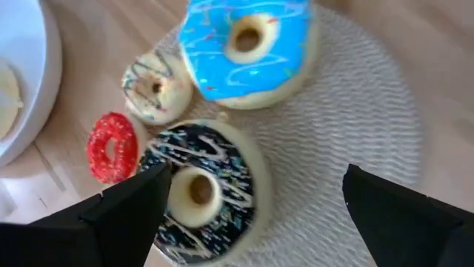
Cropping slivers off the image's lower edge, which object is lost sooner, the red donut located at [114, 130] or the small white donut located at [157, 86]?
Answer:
the red donut
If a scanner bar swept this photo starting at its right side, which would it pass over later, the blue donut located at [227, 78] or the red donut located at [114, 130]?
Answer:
the red donut
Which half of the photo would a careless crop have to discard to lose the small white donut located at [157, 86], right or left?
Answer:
left
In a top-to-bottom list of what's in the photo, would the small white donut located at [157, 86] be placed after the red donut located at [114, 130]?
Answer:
no
